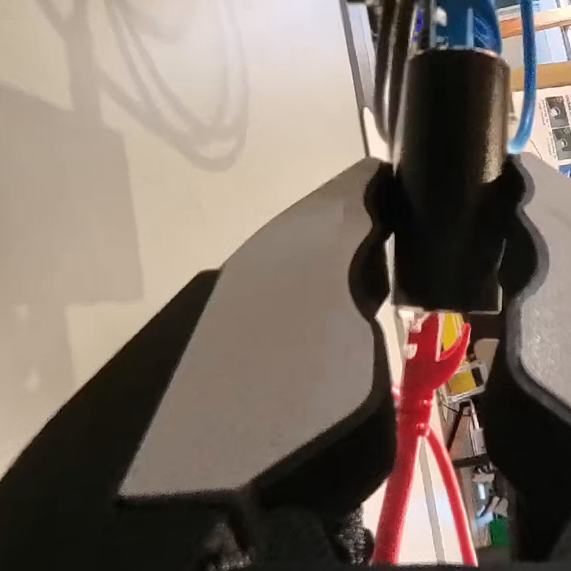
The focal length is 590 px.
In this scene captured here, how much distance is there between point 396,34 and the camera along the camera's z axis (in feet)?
0.461

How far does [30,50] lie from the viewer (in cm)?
17.1

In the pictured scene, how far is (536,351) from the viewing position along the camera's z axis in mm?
75

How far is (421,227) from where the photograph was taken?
112mm

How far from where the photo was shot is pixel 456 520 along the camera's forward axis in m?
0.205

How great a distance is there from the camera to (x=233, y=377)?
0.083m

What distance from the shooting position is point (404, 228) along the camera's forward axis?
0.377 ft
